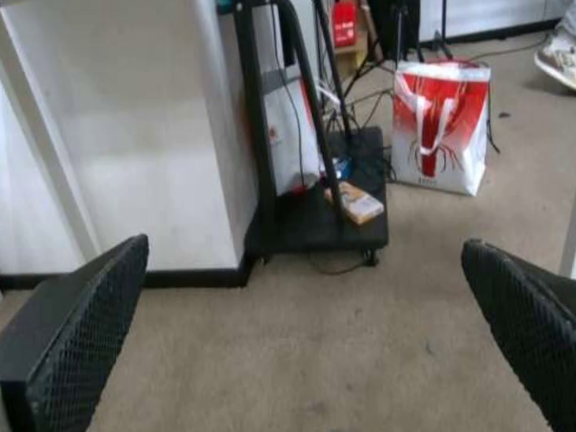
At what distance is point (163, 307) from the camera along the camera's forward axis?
1.075m

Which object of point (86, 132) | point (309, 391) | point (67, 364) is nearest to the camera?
point (67, 364)

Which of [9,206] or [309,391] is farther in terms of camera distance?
[9,206]

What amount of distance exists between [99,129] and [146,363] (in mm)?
467

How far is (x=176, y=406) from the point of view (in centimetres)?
82.2

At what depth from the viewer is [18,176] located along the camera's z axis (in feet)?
3.550

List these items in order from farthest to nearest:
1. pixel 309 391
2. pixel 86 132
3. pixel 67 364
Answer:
pixel 86 132, pixel 309 391, pixel 67 364

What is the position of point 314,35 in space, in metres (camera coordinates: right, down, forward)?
(0.079, -0.418, 1.203)

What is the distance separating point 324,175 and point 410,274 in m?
0.395

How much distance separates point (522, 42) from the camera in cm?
243.4

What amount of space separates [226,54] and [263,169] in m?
0.248

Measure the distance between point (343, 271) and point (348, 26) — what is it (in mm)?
1595

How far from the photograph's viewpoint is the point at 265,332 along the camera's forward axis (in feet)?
3.103

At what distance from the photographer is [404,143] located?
1.304 m

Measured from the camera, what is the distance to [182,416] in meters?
0.803

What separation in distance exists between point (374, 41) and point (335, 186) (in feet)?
5.573

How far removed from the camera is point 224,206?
100.2cm

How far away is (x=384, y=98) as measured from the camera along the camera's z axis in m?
2.016

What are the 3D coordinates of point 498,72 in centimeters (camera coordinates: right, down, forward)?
(112.0, -57.5, 209.7)

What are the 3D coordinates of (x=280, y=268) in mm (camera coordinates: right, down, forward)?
(-25, 117, 1123)

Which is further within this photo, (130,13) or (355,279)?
(355,279)

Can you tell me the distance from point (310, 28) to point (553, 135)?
3.289 ft
